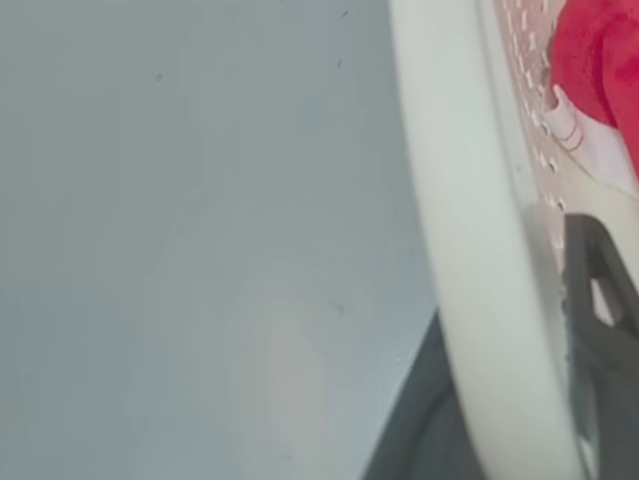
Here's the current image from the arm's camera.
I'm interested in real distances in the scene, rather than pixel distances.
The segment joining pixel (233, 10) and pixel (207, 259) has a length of 8 cm.
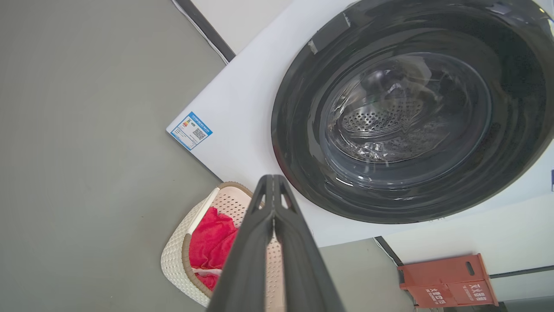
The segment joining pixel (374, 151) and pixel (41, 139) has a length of 72 cm.
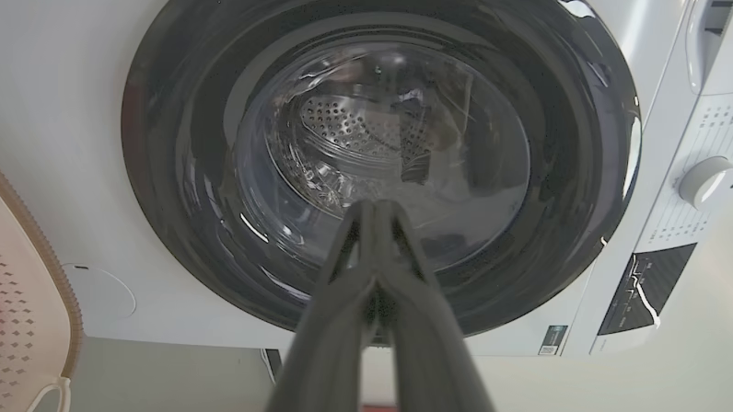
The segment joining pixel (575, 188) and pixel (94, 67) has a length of 53 cm.
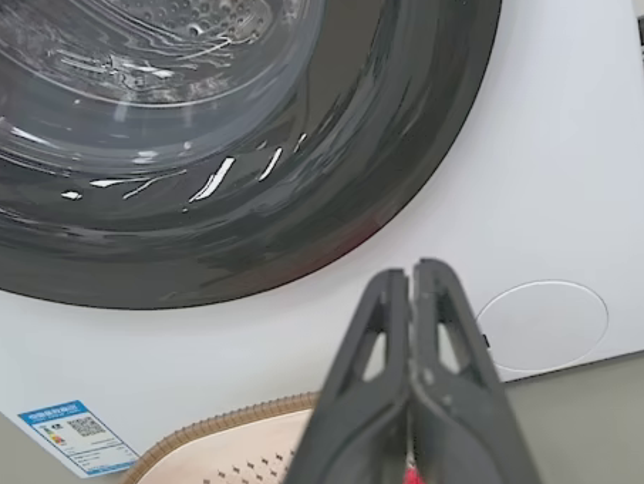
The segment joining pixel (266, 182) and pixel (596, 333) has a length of 34 cm.
